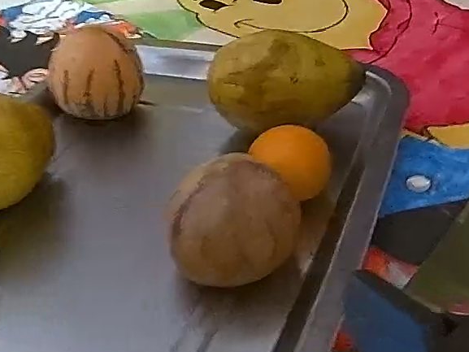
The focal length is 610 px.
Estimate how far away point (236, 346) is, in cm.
19.7
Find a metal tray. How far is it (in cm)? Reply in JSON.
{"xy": [106, 346], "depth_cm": 20.4}
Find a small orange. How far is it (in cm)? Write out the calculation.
Position in the image: (296, 152)
Opposite edges: (267, 129), (326, 184)
Size in pixels = sqrt((326 - 267)^2 + (184 - 129)^2) = 81 px
Real size: about 3.3 cm
Distance = focal length * real size / size in pixels = 610 * 3.3 / 81 = 24.9 cm
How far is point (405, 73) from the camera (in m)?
0.367
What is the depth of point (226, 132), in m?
0.313
